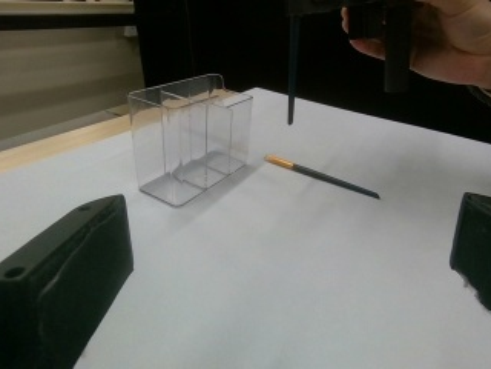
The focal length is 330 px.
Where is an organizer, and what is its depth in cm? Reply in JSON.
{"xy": [191, 116], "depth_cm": 29.1}
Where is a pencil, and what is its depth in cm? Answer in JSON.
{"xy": [272, 159], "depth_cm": 42.1}
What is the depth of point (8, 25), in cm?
90.0
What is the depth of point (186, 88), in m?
0.356
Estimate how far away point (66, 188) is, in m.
0.335
